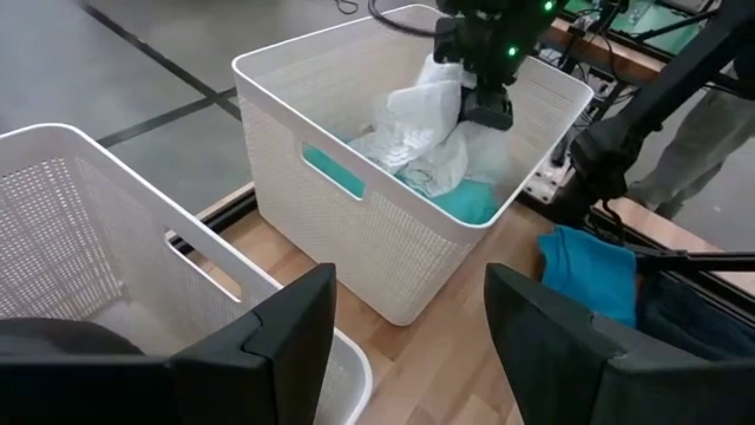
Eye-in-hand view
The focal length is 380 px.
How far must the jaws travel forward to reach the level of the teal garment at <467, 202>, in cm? 36.3 cm
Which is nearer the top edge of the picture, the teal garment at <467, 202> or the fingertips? the teal garment at <467, 202>
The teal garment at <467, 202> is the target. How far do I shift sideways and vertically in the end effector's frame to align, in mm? right 98 mm, down 93 mm
